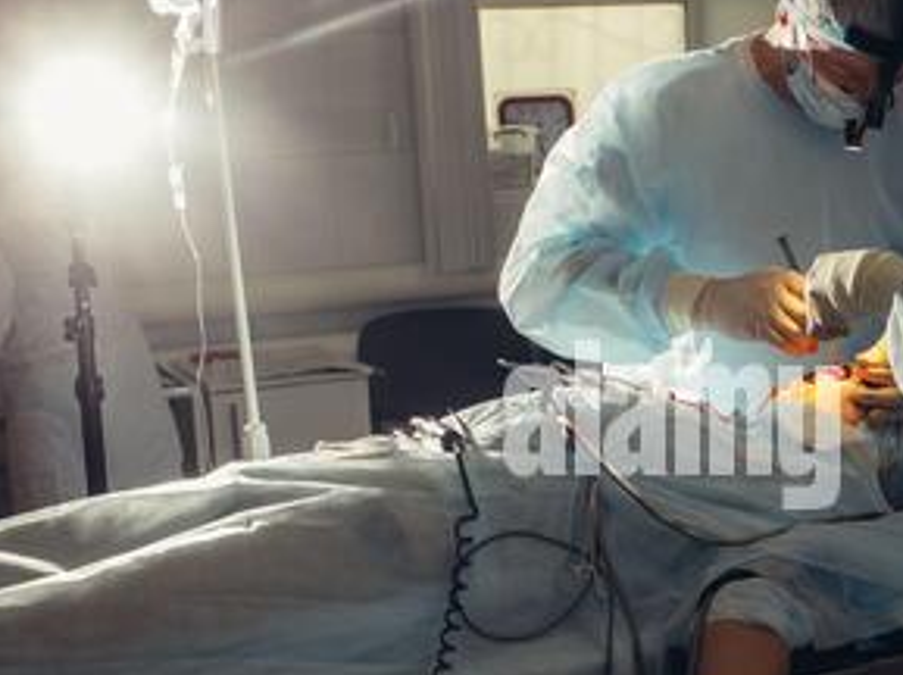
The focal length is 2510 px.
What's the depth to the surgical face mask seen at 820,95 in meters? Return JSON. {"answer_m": 4.21}
